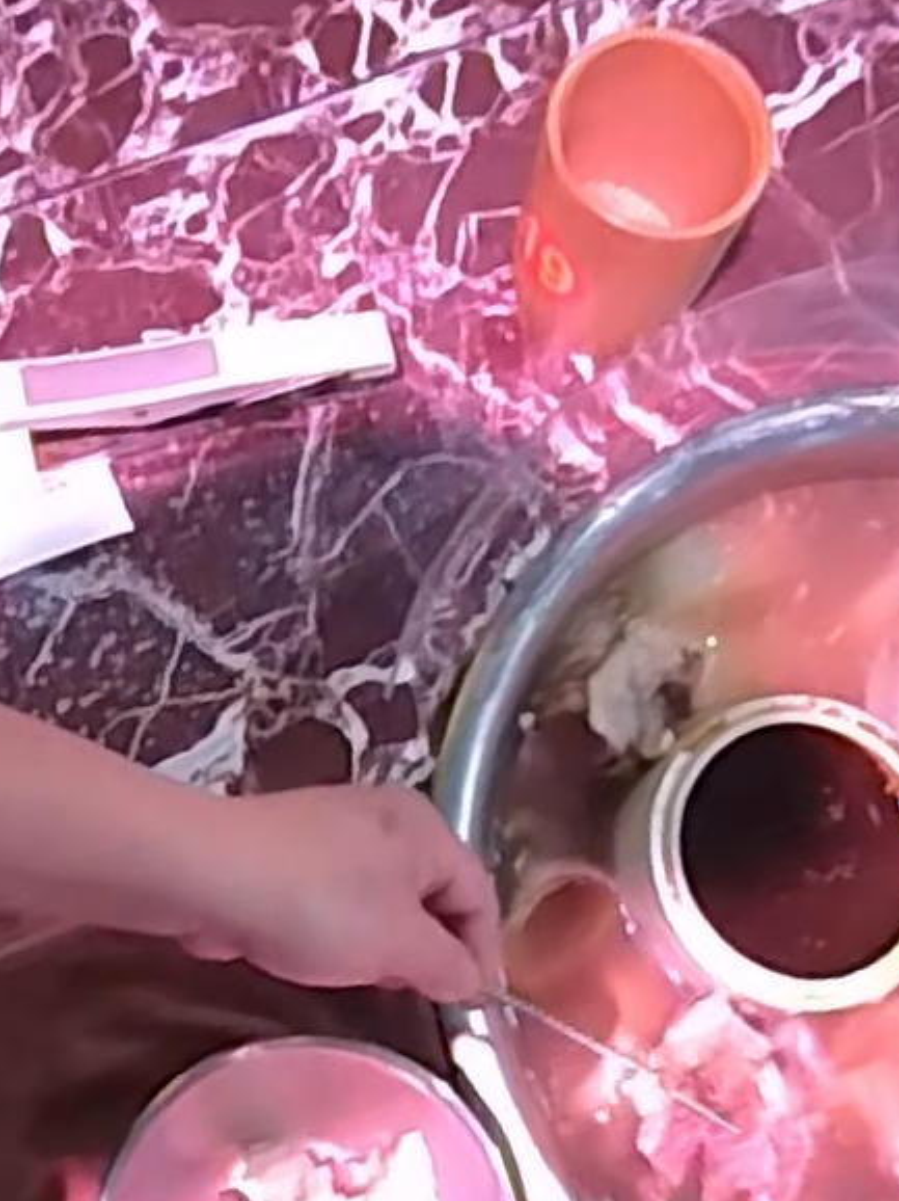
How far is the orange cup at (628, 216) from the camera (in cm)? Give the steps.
Endpoints: (619, 33), (619, 358)
Actual span: about 13.5 cm
Span in pixels = 358 - 33 = 325 px
Focal length: about 1410 px
Distance = focal length * actual span / span in pixels = 1410 * 13.5 / 325 = 58.6 cm
